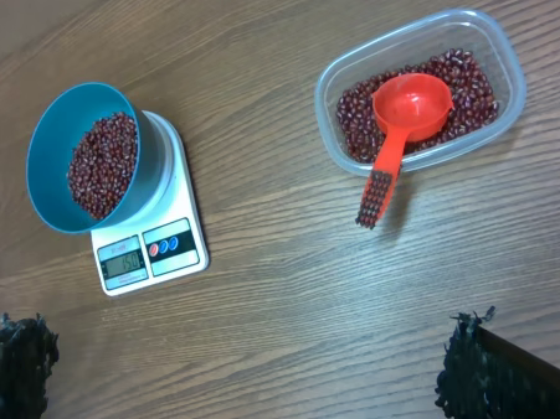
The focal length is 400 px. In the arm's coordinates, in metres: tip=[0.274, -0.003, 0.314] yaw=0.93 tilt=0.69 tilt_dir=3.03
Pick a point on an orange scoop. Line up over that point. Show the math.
Orange scoop: pixel (411, 103)
Where the gripper would land: (384, 278)
Gap right in the picture ≈ 0.034 m
Gap up in the picture ≈ 0.158 m
Picture right, in the arm's axes = (cos(yaw), sin(yaw)) = (cos(0.93), sin(0.93)) = (0.598, 0.802)
Picture up, in the arm's axes = (-sin(yaw), cos(yaw)) = (-0.802, 0.598)
Move = gap right · picture right + gap up · picture up = 0.034 · (0.598, 0.802) + 0.158 · (-0.802, 0.598) = (-0.106, 0.122) m
Target = tip + move = (0.274, -0.003) + (-0.106, 0.122) = (0.168, 0.119) m
Distance to move = √((-0.106)² + 0.122²) = 0.162 m
Lined up already (within 0.02 m)? 0.162 ≥ 0.02, so no
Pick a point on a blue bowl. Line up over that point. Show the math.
Blue bowl: pixel (91, 101)
Where the gripper would land: (384, 278)
Gap right in the picture ≈ -0.314 m
Gap up in the picture ≈ 0.199 m
Picture right, in the arm's axes = (cos(yaw), sin(yaw)) = (cos(0.93), sin(0.93)) = (0.598, 0.802)
Picture up, in the arm's axes = (-sin(yaw), cos(yaw)) = (-0.802, 0.598)
Move = gap right · picture right + gap up · picture up = -0.314 · (0.598, 0.802) + 0.199 · (-0.802, 0.598) = (-0.347, -0.133) m
Target = tip + move = (0.274, -0.003) + (-0.347, -0.133) = (-0.073, -0.136) m
Distance to move = √((-0.347)² + (-0.133)²) = 0.372 m
Lined up already (within 0.02 m)? 0.372 ≥ 0.02, so no
